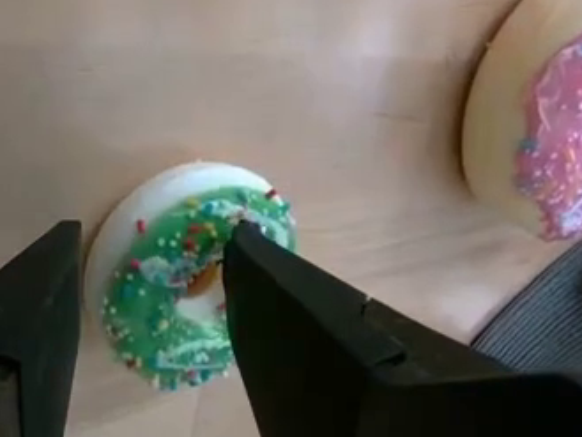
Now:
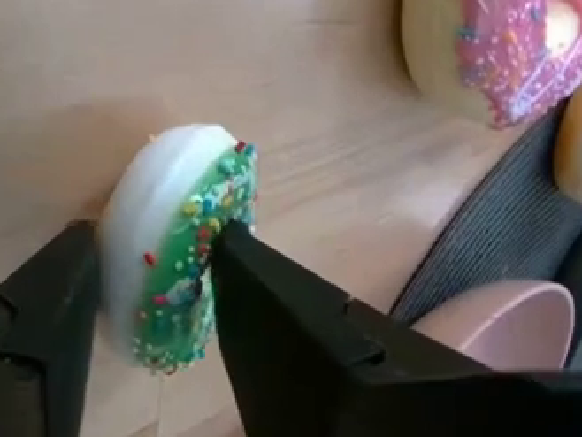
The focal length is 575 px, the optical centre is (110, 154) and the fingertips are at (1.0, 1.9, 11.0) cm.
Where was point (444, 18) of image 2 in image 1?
[506, 129]
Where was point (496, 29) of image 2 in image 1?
[556, 145]
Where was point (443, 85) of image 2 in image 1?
[497, 191]
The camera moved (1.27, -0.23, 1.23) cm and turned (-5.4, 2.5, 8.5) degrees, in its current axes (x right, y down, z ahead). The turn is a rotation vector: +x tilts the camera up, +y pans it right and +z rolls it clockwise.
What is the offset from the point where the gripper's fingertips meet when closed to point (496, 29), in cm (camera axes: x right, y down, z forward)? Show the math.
In image 1: (556, 145)
Lens distortion: small, but the point shifts too little to triangulate reliably
Depth ≈ 13.5 cm
Right of the camera ≈ 9.2 cm
Down from the camera ≈ -3.0 cm
From the fingertips = (right, down, depth) − fingertips = (9.2, -3.0, 13.5) − (1.0, 1.9, 11.0) = (8.2, -4.9, 2.5) cm
Between the fingers? no
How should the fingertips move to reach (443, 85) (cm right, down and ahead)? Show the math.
In image 1: (497, 191)
Lens distortion: small, but the point shifts too little to triangulate reliably
Depth ≈ 15.2 cm
Right of the camera = (x − centre x) × depth / focal length = (443 − 110) × 15.2 / 575 = 8.8 cm
Down from the camera = (y − centre y) × depth / focal length = (85 − 154) × 15.2 / 575 = -1.8 cm
From the fingertips = (right, down, depth) − fingertips = (8.8, -1.8, 15.2) − (1.0, 1.9, 11.0) = (7.8, -3.7, 4.2) cm
Between the fingers? no
